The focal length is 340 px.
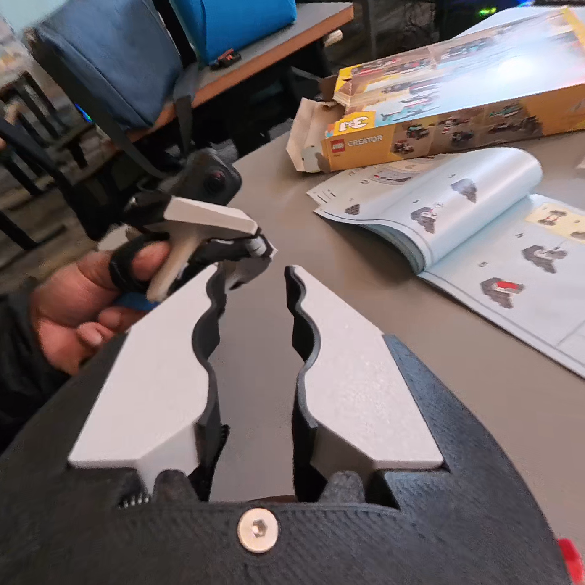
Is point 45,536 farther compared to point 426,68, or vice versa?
point 426,68

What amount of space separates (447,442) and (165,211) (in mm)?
168

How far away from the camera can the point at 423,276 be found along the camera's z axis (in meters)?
0.292

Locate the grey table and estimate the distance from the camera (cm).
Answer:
(529, 433), 20.8 cm

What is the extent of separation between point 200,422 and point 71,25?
0.965m

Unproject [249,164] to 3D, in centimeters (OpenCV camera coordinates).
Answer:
(-7.1, -19.2, 50.7)

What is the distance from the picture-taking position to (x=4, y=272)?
220.5cm

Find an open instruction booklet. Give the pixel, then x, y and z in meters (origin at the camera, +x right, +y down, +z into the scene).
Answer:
[511,243], at (0.171, -0.039, 0.292)

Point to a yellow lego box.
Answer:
(467,104)

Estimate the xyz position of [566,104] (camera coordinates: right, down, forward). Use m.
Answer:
(0.246, -0.173, 0.343)

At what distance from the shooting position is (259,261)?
6.69 inches

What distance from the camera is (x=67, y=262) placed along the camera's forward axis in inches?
80.59

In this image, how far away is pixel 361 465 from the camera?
0.066 metres

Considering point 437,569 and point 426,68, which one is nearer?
point 437,569

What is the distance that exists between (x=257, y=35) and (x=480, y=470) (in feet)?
3.837

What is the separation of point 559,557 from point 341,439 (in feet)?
0.117

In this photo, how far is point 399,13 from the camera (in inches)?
103.32

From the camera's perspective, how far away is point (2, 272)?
7.277 feet

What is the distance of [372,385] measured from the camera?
0.270 ft
